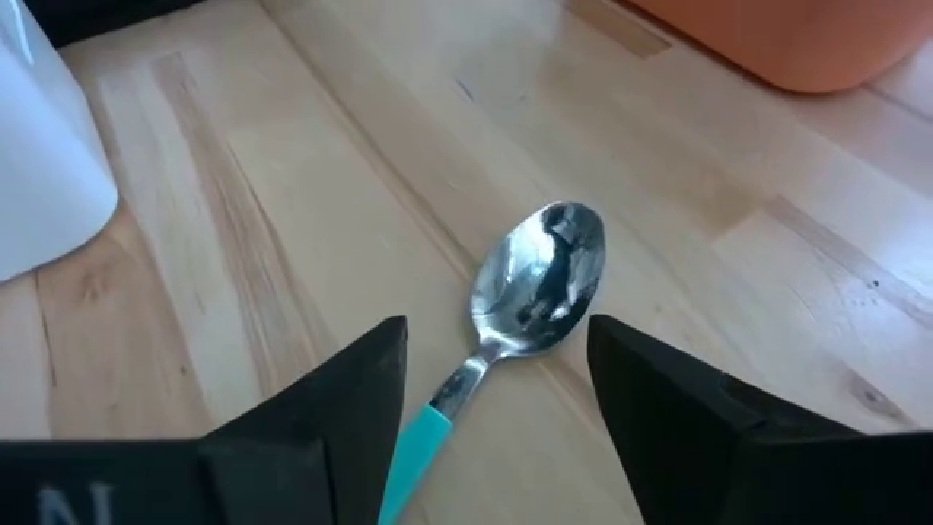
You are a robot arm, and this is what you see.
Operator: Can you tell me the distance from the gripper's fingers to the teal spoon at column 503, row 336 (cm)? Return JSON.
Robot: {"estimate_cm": 4.4}
